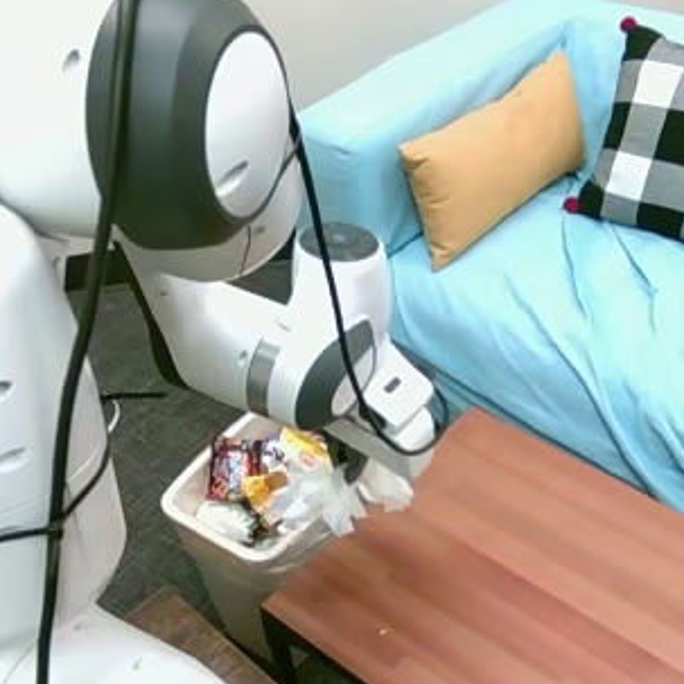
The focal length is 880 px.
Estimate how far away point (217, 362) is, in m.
0.733
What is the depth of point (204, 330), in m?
0.732
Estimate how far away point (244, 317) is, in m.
0.733
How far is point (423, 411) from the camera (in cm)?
87.1
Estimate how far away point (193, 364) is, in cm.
74.1
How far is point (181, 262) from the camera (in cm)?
56.0
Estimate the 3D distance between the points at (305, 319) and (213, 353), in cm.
8.3
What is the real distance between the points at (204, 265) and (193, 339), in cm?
19.0
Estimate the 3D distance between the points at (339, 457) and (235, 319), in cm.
29.1
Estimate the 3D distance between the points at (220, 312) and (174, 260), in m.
0.173
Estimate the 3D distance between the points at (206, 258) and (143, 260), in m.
0.095
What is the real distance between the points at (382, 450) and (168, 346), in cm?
26.0
